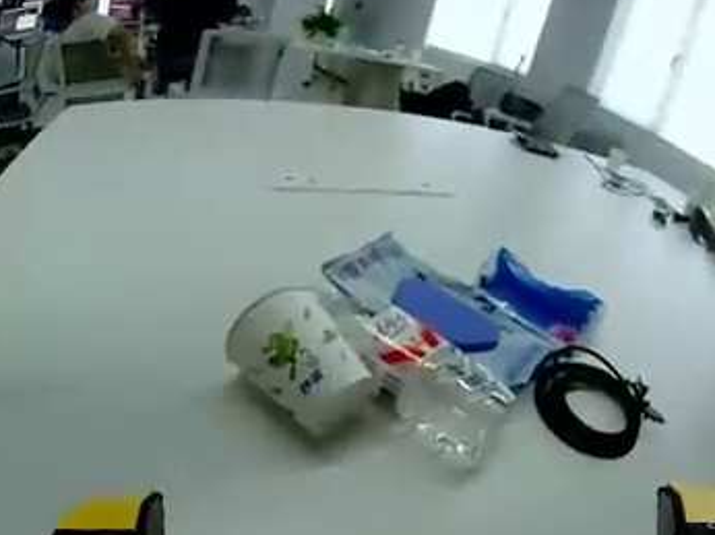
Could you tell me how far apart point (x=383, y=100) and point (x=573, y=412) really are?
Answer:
roughly 364.0 centimetres
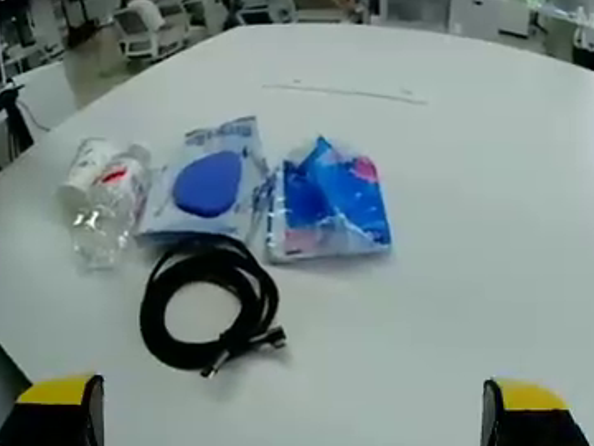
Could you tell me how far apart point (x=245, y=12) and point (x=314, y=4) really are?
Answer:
roughly 87.3 centimetres
